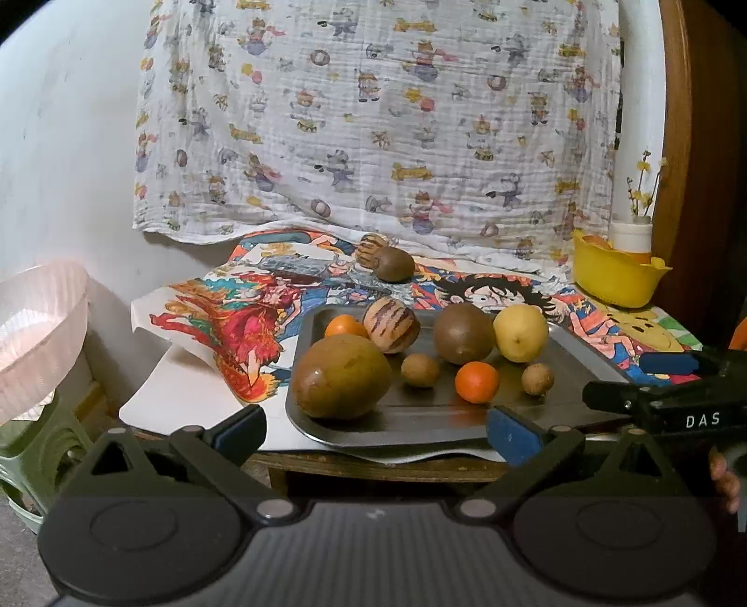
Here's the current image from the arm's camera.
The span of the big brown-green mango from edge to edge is 0.060 metres.
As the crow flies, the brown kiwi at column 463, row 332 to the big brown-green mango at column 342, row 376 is 0.131 metres.
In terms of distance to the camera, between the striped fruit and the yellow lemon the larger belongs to the striped fruit.
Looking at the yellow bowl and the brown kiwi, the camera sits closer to the brown kiwi.
